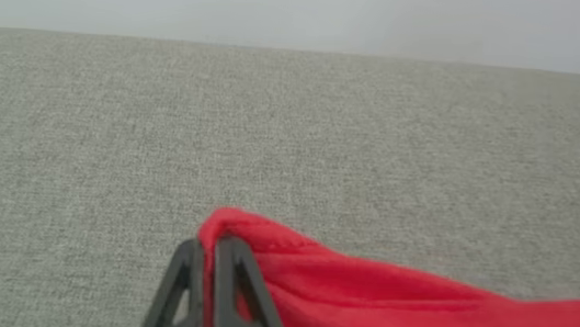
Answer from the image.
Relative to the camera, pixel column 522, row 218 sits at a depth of 0.190 meters.
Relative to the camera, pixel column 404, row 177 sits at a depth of 0.200 meters.
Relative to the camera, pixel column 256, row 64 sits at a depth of 0.276 meters.
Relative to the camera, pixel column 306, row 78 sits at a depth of 0.269 meters.
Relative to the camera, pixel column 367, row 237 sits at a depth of 0.169 meters.
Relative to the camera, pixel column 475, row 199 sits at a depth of 0.196 meters.
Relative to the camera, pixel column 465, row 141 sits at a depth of 0.233 meters.
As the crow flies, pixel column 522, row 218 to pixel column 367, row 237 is 0.057 meters.
